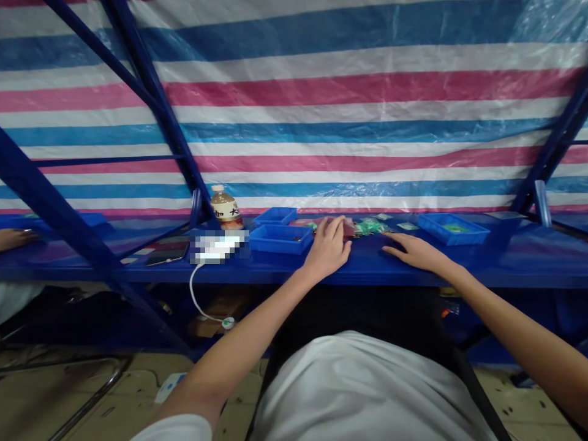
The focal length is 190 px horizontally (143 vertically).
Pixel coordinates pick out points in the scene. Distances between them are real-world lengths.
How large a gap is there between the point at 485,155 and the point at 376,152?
0.348m

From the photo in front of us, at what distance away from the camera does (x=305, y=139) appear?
25.81 inches

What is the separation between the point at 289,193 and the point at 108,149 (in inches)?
25.76

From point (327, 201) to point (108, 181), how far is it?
0.872m

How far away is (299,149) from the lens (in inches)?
27.08

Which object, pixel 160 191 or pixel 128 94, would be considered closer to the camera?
pixel 128 94

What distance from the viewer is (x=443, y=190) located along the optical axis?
24.30 inches

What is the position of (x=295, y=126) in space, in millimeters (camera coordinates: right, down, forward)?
(9, -402, 636)

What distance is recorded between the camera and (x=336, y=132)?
0.604 meters

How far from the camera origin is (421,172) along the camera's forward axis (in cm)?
63.2

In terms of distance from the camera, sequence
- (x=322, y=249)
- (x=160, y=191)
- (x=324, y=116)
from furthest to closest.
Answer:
(x=160, y=191) > (x=324, y=116) > (x=322, y=249)

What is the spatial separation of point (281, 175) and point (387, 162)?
15.46 inches

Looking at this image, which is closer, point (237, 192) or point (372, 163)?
point (372, 163)

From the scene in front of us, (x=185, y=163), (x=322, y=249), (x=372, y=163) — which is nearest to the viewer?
(x=322, y=249)

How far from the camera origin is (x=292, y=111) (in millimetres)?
601

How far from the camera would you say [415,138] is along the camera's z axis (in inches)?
21.65

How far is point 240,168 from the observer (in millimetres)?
742

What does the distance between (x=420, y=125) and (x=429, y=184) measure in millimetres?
257

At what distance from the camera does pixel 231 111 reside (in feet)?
2.120

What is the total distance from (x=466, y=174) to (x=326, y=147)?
1.607 ft

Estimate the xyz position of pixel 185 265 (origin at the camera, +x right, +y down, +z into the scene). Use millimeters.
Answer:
(-246, 137, 496)

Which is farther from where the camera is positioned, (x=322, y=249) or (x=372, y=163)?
(x=372, y=163)

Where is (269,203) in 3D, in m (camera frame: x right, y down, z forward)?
(-0.090, -0.090, 0.786)
